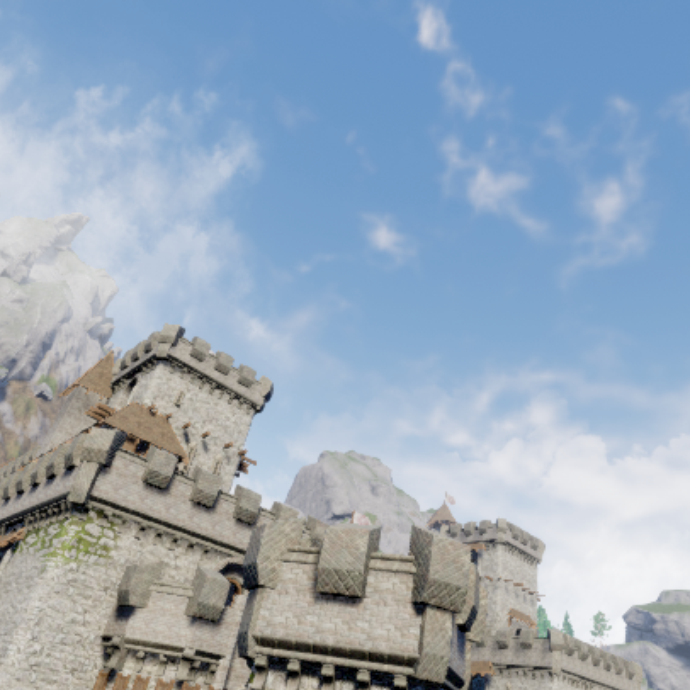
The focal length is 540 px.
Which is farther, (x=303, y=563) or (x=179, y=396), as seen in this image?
(x=179, y=396)

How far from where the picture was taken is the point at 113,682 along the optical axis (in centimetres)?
2483

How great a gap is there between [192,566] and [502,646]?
43388 millimetres

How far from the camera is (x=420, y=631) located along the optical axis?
45.8ft

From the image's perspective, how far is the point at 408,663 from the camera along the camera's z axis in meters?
13.7

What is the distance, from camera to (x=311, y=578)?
51.6 ft

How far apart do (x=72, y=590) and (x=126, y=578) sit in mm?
2623

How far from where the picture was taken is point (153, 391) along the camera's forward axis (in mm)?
46110

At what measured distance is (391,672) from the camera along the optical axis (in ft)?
44.9

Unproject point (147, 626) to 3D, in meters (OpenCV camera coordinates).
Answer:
(-9.16, 13.35, 25.56)

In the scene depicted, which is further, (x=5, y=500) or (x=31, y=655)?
(x=5, y=500)

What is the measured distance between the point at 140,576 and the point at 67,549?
4009 millimetres

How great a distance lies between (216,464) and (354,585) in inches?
1366

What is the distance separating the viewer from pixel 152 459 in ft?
100

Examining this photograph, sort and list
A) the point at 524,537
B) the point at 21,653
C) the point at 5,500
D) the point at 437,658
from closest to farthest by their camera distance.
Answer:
the point at 437,658 < the point at 21,653 < the point at 5,500 < the point at 524,537

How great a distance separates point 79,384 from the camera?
180 feet

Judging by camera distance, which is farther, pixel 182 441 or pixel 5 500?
pixel 182 441

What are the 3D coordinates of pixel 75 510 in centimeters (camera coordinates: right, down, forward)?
(-1353, 864, 2830)

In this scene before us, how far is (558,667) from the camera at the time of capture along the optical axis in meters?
53.0

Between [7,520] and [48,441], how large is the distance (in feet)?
58.2

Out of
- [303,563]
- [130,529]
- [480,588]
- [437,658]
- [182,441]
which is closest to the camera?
[437,658]

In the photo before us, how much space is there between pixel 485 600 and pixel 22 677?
2063cm

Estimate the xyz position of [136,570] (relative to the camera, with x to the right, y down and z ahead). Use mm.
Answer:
(-9869, 11001, 26368)
